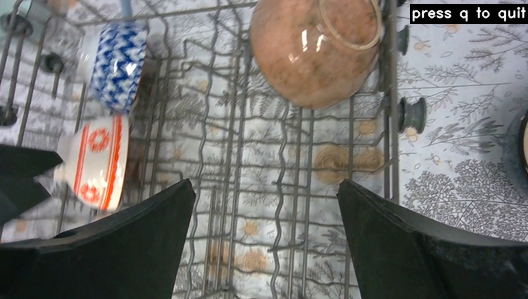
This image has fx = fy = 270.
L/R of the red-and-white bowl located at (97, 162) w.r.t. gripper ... Left
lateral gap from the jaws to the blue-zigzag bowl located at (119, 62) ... Left: 155 mm
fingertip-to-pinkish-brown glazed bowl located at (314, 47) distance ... 126 mm
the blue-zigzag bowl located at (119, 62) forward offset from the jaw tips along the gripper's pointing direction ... 171 mm
